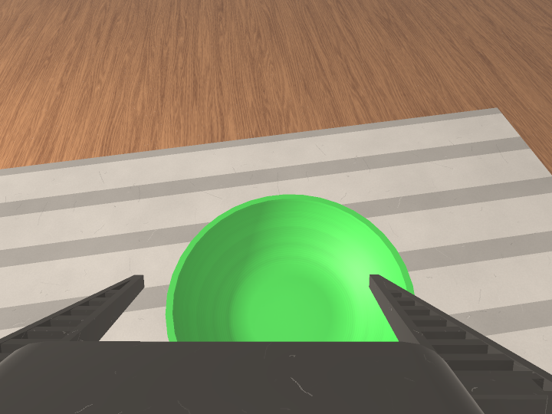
Q1. How far is the bowl at pixel (284, 275) from me, looking through this camera, in inches? Number only.
A1. 7.5

Q2. Find how much deeper pixel (388, 15) is than pixel (255, 307) in this image. Answer in inches. Number only.
A2. 69.0

Q3. What's the depth of pixel (173, 130) in this frame, in inches? Number only.
A3. 57.0

Q4. Distance of pixel (152, 118) from the lens, in inches? Number only.
A4. 59.1

Q5. distance from camera to pixel (521, 283), in inches? Number only.
A5. 7.4

Q6. Please tell me the depth of pixel (507, 224) as seen from the camera. Answer in inches. Number only.
A6. 8.2

Q7. Estimate depth: pixel (286, 188). Answer in inches. Number only.
A7. 9.2

Q8. how far between the bowl at pixel (284, 275) and pixel (507, 224)
Answer in inches. Number only.
A8. 5.3

